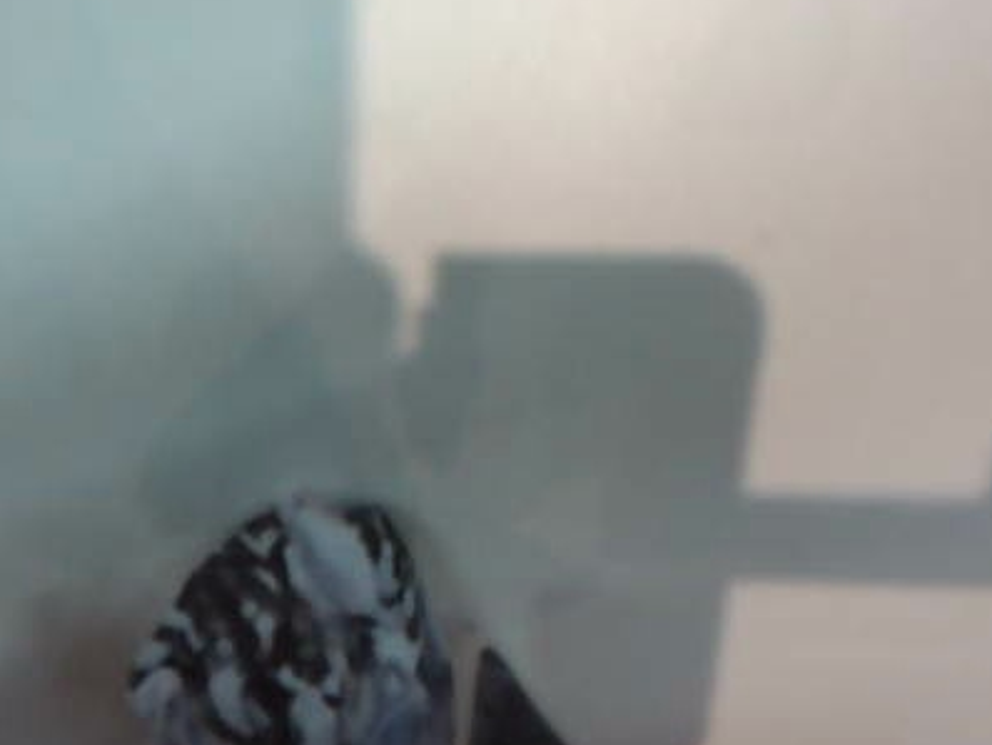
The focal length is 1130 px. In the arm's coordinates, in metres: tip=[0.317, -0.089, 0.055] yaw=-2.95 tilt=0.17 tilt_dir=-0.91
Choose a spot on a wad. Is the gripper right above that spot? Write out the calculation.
Wad: at (300, 651)
Going straight down, the gripper lands at: (237, 634)
Gap right in the picture ~ 0.006 m
Gap up in the picture ~ 0.000 m
Picture right, in the arm's axes = (cos(yaw), sin(yaw)) = (cos(-2.95), sin(-2.95)) = (-0.982, -0.190)
Picture up, in the arm's axes = (-sin(yaw), cos(yaw)) = (0.190, -0.982)
Move = gap right * picture right + gap up * picture up = 0.006 * (-0.982, -0.190) + 0.000 * (0.190, -0.982) = (-0.006, -0.001) m
New position = tip + move = (0.317, -0.089) + (-0.006, -0.001) = (0.311, -0.090) m
Distance to move = sqrt((-0.006)**2 + (-0.001)**2) = 0.006 m
Lined up (within 0.02 m)? 0.006 < 0.02, so yes
